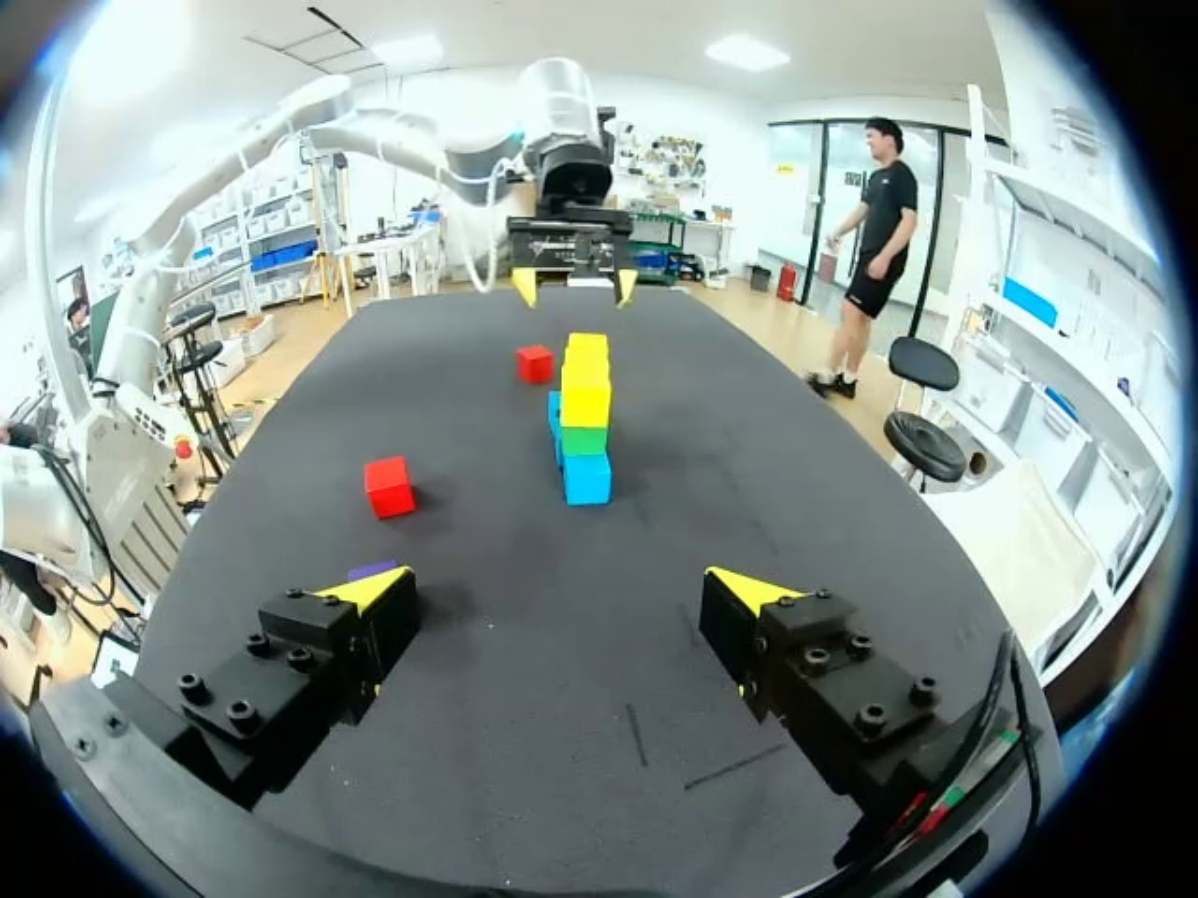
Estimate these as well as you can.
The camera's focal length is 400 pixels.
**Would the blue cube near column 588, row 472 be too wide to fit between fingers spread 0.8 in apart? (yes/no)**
yes

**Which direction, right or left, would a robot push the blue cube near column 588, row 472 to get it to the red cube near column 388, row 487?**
left

